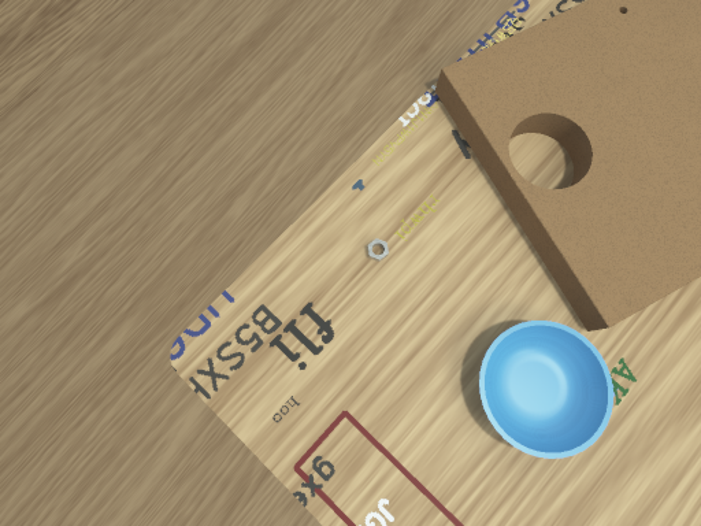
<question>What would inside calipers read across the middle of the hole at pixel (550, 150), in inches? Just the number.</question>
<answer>2.1</answer>
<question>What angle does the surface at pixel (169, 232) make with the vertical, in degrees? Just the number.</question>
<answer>90</answer>
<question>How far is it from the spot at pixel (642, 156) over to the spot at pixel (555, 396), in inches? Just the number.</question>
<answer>6.5</answer>
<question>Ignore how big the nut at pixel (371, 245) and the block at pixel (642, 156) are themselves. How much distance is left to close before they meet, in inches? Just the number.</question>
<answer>3.5</answer>
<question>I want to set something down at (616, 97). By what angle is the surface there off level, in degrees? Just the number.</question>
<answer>0</answer>
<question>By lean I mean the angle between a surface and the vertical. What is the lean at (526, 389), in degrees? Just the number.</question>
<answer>90</answer>
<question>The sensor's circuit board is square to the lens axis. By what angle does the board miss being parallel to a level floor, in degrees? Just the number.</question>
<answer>13</answer>
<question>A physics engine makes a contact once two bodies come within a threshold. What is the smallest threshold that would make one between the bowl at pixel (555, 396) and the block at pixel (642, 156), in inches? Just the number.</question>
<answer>0.5</answer>
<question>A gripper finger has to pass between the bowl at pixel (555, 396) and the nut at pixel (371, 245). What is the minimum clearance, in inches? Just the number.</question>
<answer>3.3</answer>
